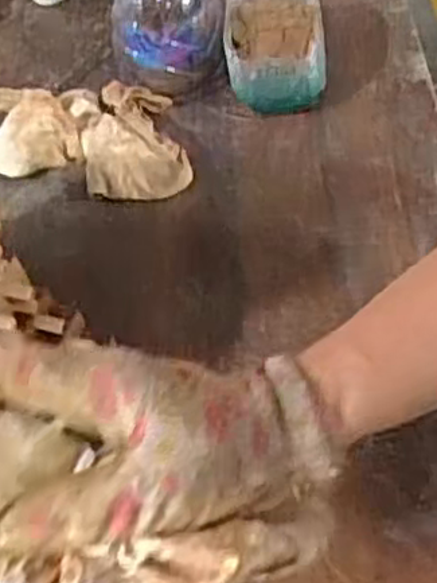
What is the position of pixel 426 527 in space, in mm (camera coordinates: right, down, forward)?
(116, 129, 514)

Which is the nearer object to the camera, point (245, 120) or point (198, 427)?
point (198, 427)

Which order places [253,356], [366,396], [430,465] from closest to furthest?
[366,396] < [430,465] < [253,356]

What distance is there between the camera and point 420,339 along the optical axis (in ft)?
1.208

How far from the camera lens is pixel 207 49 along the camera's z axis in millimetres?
697

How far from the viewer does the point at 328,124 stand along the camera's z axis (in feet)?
2.265

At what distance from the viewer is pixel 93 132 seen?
68.1 cm

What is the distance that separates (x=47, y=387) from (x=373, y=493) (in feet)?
0.868

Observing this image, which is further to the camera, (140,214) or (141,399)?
(140,214)

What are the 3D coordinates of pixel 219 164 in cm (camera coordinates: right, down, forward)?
(0.1, -9.7, 67.9)

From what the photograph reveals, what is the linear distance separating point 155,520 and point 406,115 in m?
0.451

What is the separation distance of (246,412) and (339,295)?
27.3 centimetres

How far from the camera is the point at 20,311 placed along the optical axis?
1.689 ft

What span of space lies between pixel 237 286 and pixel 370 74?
222 mm

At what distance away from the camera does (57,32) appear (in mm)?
806

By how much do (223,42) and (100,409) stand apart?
42.5 cm

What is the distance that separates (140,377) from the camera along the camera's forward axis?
0.331 meters

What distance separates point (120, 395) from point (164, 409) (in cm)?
1.7

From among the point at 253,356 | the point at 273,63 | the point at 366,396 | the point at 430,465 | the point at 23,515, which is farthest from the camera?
the point at 273,63

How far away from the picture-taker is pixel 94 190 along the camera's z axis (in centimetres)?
67.2

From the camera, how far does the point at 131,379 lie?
12.99 inches

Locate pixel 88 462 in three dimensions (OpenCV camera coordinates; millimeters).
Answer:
(-47, 61, 340)

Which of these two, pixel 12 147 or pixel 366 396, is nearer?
pixel 366 396
